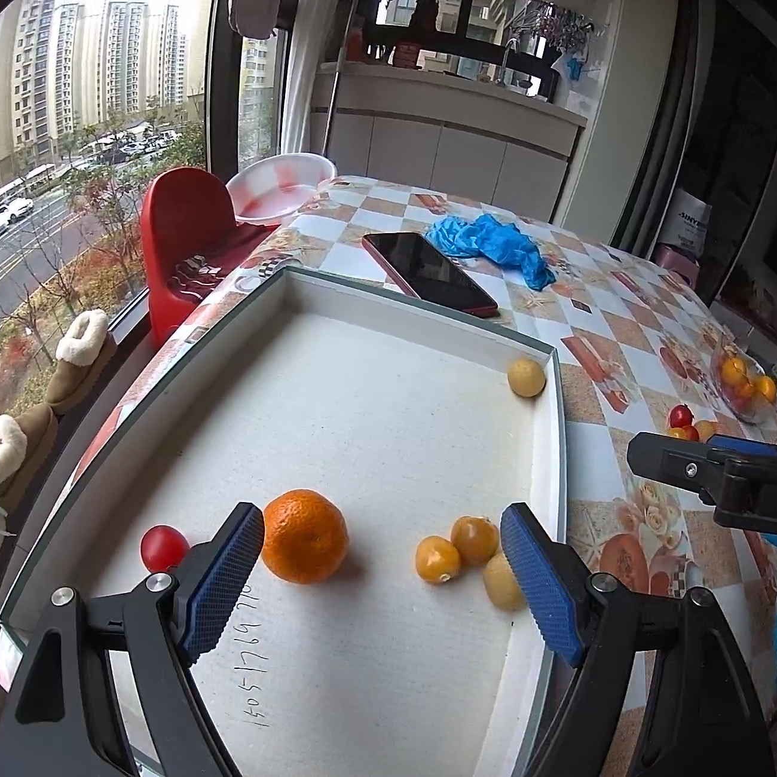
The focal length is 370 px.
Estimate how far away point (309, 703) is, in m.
0.11
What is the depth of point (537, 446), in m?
0.21
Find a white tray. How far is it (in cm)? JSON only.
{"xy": [376, 400], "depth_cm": 22.5}
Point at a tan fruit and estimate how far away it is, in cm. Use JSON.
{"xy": [525, 376], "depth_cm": 23.3}
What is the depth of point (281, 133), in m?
1.27
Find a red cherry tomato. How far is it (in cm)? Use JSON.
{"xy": [163, 548], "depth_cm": 12.3}
